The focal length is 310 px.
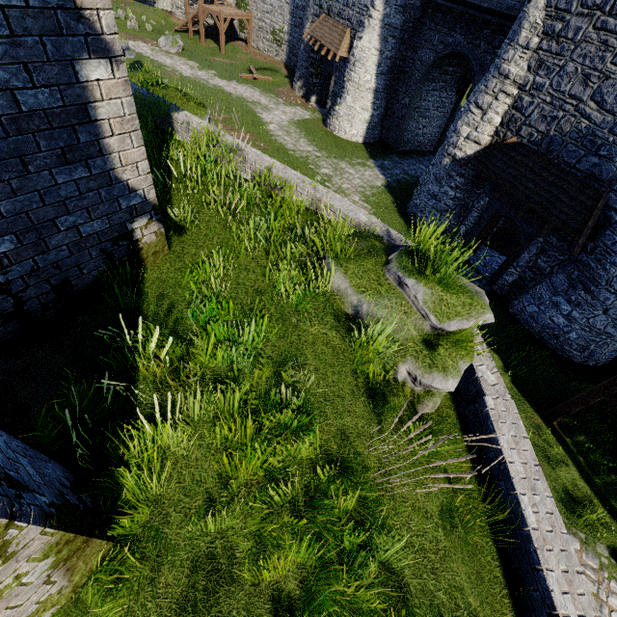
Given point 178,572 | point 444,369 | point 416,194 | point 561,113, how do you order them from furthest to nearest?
point 416,194, point 561,113, point 444,369, point 178,572

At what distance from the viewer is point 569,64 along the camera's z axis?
1066 centimetres

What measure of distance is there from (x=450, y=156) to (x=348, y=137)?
35.3 ft

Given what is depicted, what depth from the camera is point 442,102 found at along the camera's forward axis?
72.4 ft

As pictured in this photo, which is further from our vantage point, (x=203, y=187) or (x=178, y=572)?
(x=203, y=187)

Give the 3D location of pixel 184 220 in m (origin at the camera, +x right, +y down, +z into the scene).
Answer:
(-2.51, -1.78, 6.24)

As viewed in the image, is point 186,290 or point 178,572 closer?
point 178,572

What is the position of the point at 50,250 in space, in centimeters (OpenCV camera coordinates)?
(-324, -73, 387)

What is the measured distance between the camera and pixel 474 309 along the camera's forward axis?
15.9 ft

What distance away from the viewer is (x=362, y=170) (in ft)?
67.2

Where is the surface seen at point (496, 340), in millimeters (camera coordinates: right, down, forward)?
(7137, 1229, 11742)

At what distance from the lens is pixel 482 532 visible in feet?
13.2

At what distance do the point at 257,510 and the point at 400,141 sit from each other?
25.5m

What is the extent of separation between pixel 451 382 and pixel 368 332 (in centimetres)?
160

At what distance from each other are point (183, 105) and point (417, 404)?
617 inches

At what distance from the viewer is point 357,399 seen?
438 centimetres

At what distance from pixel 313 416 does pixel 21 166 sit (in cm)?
431

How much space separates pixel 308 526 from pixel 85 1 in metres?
5.54

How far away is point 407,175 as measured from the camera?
2045 centimetres

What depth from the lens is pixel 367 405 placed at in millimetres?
4352

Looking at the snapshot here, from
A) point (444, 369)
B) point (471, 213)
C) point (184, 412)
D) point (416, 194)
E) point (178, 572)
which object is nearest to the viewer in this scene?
point (178, 572)

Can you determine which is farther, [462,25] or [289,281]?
[462,25]

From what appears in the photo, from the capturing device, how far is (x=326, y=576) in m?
3.16
